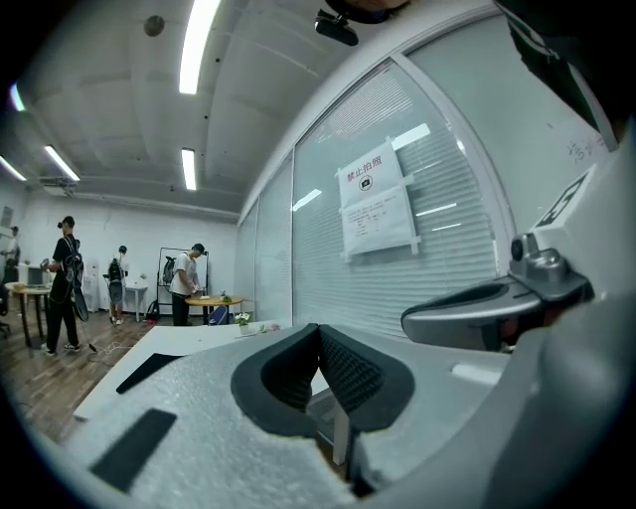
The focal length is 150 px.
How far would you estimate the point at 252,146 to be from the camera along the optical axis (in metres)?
2.398

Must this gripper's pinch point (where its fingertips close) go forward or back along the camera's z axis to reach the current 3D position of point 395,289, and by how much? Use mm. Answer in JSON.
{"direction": "forward", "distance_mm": 394}

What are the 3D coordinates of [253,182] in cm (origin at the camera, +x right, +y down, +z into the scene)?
(-123.8, -129.8, 260.4)

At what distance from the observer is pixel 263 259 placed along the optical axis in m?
1.663

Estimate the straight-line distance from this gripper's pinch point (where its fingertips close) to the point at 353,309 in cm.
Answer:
59.5

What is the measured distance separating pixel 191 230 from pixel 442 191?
464.5cm

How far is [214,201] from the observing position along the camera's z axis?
332.3cm

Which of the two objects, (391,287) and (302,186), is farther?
(302,186)

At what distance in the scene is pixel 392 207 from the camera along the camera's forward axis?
0.515 meters

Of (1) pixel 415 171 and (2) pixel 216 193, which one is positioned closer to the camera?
(1) pixel 415 171

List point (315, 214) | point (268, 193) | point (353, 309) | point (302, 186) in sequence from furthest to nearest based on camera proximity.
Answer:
point (268, 193), point (302, 186), point (315, 214), point (353, 309)

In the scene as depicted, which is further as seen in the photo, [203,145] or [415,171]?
[203,145]

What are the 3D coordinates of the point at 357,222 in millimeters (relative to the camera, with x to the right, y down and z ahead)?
(170, -124, 644)

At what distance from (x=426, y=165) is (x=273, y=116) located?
2.545 meters

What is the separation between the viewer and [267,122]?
6.378 ft

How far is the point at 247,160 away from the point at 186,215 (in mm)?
2246

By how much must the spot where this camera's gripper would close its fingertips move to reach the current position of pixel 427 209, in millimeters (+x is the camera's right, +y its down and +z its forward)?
(357, -190, 319)

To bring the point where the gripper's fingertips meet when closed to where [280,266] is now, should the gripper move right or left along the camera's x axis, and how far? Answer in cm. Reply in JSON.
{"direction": "left", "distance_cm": 33.6}

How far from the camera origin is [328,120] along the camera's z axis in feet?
2.959

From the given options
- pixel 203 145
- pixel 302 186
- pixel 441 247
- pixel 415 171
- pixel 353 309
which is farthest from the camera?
pixel 203 145

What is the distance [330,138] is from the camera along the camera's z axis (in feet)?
2.836

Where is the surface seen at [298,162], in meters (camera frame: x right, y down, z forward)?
(-0.174, -0.761, 1.190)

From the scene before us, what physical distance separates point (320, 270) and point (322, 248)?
132 millimetres

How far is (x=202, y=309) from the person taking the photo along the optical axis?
298.4 centimetres

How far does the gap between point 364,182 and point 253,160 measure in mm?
3077

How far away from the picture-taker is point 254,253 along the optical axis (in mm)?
2030

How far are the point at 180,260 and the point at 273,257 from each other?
5.903ft
